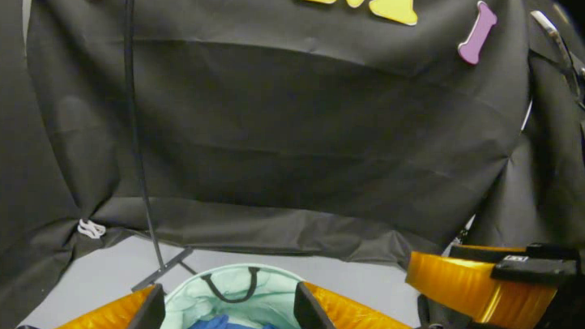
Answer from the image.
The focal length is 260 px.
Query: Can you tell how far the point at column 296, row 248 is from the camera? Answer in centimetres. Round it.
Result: 102 cm
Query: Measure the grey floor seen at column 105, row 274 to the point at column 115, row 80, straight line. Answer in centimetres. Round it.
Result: 83 cm
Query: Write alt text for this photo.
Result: Orange and black gripper fingers on either side of a pale green fabric container in front of a black sheet.
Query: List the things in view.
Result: A black sheet, a black cable, a pale green fabric container with blue items inside, orange and black gripper parts, yellow and purple shapes, and a pale grey surface.
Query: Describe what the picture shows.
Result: A gripper with orange and black parts is over a pale green fabric container holding something blue, with a black sheet hanging behind it and a few yellow and purple shapes at the top.
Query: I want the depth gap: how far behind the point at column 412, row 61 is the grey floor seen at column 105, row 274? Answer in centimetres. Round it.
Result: 12 cm
